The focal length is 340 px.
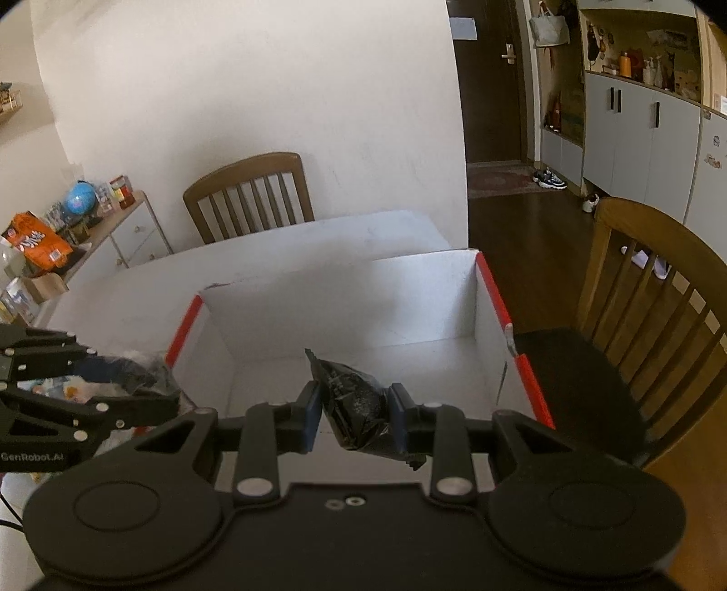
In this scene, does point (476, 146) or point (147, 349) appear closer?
point (147, 349)

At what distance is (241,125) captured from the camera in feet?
3.423

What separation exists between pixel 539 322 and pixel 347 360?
4.167ft

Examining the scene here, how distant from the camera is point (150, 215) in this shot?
1203 mm

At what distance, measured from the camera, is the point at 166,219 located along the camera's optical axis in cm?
125.6

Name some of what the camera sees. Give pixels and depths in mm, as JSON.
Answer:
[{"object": "small black packet", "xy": [355, 405], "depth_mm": 130}, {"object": "globe", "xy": [82, 200], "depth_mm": 1009}]

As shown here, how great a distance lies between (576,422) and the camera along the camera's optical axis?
21.19 inches

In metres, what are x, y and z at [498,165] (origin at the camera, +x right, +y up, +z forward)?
(1.252, 1.279, 2.597)

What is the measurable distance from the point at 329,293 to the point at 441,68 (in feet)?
3.562

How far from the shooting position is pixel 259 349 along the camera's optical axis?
1.213 ft

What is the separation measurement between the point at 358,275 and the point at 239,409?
0.188m

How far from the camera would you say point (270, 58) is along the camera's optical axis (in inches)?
35.02

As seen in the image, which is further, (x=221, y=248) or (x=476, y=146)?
(x=476, y=146)

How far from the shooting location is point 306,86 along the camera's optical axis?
38.33 inches

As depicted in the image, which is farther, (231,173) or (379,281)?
(231,173)

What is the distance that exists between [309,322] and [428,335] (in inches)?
4.95

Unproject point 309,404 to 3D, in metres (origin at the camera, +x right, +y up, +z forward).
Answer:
(-0.016, -0.031, 0.111)

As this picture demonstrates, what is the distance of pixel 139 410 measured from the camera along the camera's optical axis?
0.485ft
